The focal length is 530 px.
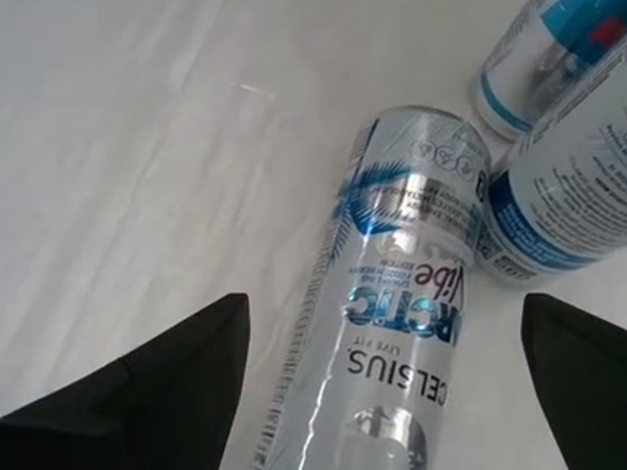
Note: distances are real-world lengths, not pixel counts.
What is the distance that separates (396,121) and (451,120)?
0.065 ft

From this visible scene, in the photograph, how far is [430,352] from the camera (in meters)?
0.160

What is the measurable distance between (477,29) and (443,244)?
16.8 cm

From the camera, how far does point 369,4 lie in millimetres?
274

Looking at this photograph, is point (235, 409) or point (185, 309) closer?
point (235, 409)

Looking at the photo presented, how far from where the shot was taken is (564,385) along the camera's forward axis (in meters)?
0.087

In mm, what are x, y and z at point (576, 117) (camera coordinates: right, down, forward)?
(80, -36, 154)

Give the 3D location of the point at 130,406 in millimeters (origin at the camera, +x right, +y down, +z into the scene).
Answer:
(-22, 20, 63)

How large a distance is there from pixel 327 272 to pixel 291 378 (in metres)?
0.036

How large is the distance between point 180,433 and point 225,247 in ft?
0.485

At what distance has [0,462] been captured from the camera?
0.135ft

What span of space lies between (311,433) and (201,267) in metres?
0.089

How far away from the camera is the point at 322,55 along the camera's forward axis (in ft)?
0.848

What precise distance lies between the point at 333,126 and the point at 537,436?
0.529 feet

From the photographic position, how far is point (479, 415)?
21.2 centimetres

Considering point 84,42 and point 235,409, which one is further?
point 84,42

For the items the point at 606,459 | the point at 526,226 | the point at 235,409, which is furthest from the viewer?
the point at 526,226

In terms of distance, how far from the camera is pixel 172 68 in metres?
0.242

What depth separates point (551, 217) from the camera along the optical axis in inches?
6.86

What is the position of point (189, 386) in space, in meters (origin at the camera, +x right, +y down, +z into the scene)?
(-0.017, 0.022, 0.075)

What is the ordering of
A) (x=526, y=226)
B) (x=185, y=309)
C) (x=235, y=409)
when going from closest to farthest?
(x=235, y=409) → (x=526, y=226) → (x=185, y=309)

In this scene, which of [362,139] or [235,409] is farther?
[362,139]

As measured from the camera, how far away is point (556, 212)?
6.75 inches
